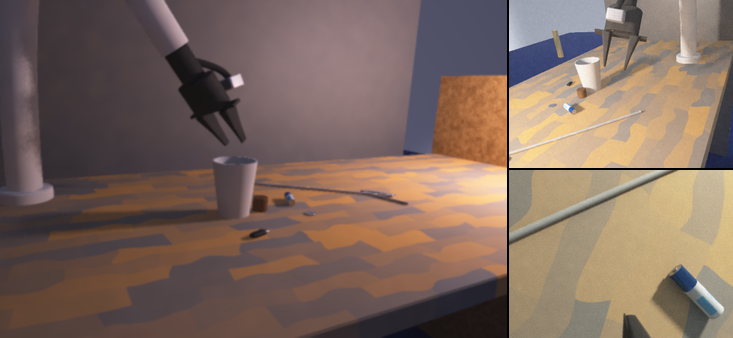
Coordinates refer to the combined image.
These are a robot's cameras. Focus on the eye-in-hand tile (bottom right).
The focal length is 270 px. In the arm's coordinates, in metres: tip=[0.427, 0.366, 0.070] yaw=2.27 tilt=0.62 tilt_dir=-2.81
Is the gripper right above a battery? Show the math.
Battery: pixel (696, 291)
Spot straight below the gripper: (538, 319)
Error right in the picture ~ 0.123 m
Error up in the picture ~ 0.022 m
Picture right, in the arm's axes = (cos(yaw), sin(yaw)) = (cos(2.27), sin(2.27)) = (-0.644, 0.765)
Picture up, in the arm's axes = (-sin(yaw), cos(yaw)) = (-0.765, -0.644)
Move = error right * picture right + error up * picture up = 0.123 * (-0.644, 0.765) + 0.022 * (-0.765, -0.644) = (-0.096, 0.080) m
New position = tip + move = (0.427, 0.366) + (-0.096, 0.080) = (0.331, 0.446) m
Distance to move = sqrt((-0.096)**2 + 0.080**2) = 0.125 m
Lined up (within 0.02 m)? 0.125 >= 0.02, so no
